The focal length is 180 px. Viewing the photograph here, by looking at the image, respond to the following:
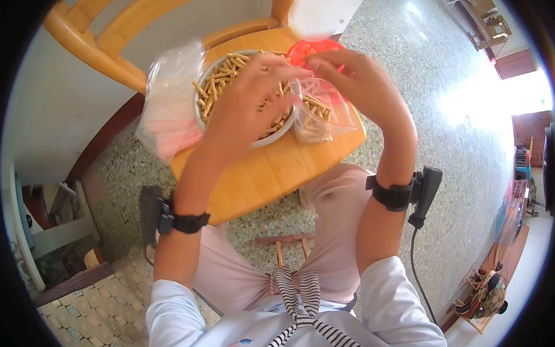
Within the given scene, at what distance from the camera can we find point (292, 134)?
35.5 cm

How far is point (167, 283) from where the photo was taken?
0.617 ft

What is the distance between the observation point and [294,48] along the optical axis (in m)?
0.309

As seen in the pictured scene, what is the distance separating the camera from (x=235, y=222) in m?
0.792

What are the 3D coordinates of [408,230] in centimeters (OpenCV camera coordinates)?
(78.2, 34.5, 85.4)

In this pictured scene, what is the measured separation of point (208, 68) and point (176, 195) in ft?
0.781

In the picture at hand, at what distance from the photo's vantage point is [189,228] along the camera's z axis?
206 mm

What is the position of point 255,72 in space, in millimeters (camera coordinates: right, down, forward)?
(-23, -102, 163)

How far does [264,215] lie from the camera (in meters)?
0.796

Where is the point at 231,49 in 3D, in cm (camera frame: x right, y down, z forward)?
(-10.8, -28.5, 34.3)

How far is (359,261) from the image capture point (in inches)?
10.24

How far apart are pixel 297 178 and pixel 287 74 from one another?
9.16 inches

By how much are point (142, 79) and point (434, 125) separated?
143.1cm

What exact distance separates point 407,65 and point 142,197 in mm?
1369

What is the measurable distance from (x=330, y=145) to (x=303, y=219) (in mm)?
515

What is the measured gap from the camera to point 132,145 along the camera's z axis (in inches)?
28.24

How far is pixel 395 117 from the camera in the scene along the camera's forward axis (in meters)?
0.152
